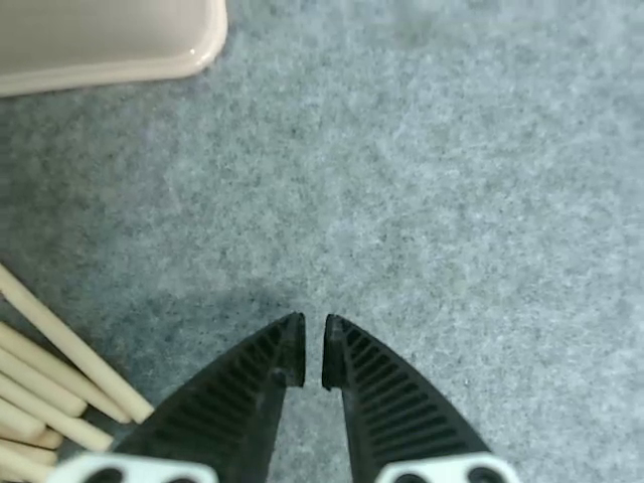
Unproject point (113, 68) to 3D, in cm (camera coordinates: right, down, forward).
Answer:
(-6.9, -5.5, 14.3)

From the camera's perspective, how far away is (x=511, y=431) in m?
0.138

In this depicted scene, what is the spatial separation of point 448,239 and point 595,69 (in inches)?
3.03

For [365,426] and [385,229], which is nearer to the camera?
[365,426]

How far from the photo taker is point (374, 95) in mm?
149

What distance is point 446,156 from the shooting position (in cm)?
14.7

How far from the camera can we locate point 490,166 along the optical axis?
0.147 m

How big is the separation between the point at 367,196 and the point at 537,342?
0.070 meters

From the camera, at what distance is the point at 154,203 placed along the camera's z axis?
142 mm

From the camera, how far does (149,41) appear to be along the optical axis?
5.27 inches

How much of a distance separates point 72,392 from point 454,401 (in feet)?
0.371

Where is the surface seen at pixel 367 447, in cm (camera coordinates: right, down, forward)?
(0.6, 3.7, 8.1)

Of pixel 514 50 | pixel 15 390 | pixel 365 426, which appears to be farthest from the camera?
pixel 514 50

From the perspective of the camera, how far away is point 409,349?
0.460ft

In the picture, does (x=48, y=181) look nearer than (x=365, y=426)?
No

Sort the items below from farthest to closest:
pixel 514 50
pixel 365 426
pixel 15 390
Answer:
pixel 514 50 → pixel 15 390 → pixel 365 426

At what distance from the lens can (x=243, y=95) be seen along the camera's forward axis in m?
0.148

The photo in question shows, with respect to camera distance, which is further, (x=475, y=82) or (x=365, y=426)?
(x=475, y=82)

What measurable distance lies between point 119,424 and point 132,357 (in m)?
0.020

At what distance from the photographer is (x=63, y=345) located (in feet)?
0.436

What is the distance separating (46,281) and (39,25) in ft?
0.237

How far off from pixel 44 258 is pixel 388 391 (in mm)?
112

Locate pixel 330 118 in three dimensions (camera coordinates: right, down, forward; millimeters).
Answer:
(-1, -40, 147)
